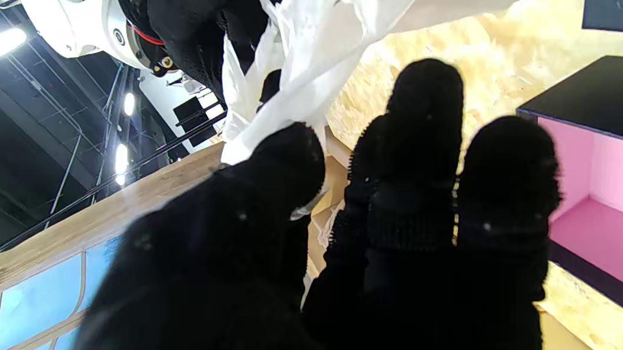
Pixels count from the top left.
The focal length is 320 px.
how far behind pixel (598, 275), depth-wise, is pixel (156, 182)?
Around 33.9 in.
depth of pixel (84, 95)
Around 172.6 in.
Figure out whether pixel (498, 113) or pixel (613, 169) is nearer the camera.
Pixel (613, 169).
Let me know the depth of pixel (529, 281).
Around 3.1 in.
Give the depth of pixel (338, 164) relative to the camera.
Around 33.3 in.
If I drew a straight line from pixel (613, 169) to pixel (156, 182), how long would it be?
Around 44.2 in.
